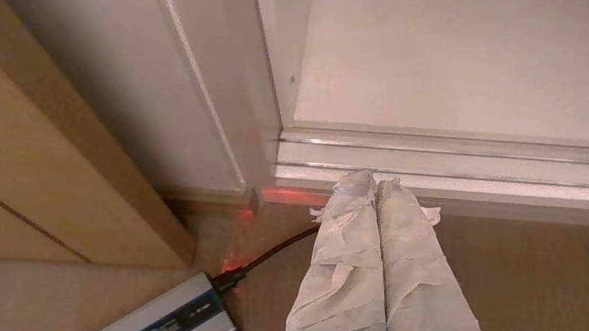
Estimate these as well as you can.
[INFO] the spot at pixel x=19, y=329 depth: 70.1 centimeters
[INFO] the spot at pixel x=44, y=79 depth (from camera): 38.3 centimeters
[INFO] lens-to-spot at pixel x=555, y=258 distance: 70.1 centimeters
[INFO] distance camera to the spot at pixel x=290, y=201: 77.5 centimeters
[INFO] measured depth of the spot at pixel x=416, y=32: 85.1 centimeters
